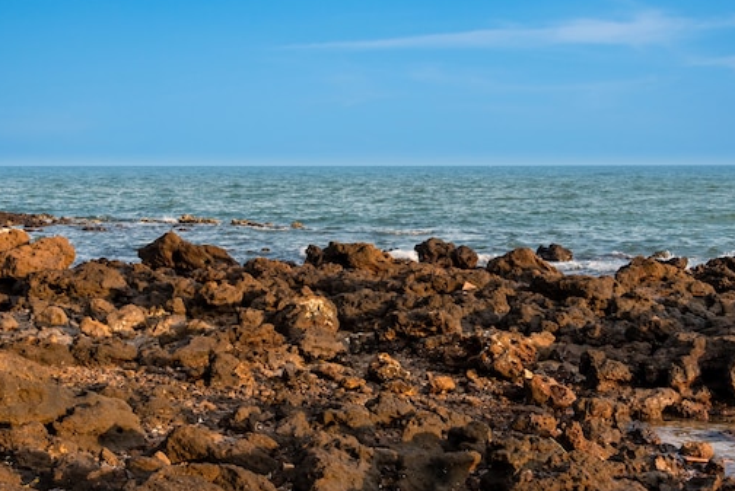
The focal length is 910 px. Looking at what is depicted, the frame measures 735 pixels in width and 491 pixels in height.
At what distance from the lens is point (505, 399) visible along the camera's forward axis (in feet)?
32.1

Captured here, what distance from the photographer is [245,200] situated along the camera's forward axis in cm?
6392

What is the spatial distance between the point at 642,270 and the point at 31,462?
14.5 meters

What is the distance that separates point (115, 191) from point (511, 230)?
165 feet

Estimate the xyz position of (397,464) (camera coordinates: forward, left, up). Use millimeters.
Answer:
(6880, -226, -1652)

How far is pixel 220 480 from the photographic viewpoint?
6.00 m

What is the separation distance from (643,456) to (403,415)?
2.13m

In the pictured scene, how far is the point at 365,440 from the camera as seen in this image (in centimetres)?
771

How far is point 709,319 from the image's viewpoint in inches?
513

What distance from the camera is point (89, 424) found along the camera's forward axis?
7434 millimetres

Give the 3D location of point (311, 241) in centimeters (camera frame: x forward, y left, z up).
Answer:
(3186, 195, 15)

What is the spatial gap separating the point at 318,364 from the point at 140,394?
239 centimetres

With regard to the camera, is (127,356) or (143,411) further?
(127,356)

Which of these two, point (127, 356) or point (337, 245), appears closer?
point (127, 356)

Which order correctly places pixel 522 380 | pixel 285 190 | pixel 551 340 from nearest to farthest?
pixel 522 380 < pixel 551 340 < pixel 285 190

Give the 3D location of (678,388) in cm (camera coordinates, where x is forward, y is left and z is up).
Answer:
(1001, -343, -157)

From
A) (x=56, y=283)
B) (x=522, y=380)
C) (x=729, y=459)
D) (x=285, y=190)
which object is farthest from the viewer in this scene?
(x=285, y=190)

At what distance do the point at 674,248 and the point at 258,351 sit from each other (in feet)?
69.2

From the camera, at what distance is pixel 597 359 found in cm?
1062

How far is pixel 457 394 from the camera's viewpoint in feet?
32.8

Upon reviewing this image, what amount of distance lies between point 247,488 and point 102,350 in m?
5.40

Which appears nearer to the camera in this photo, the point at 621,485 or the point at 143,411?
the point at 621,485

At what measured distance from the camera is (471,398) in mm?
9799
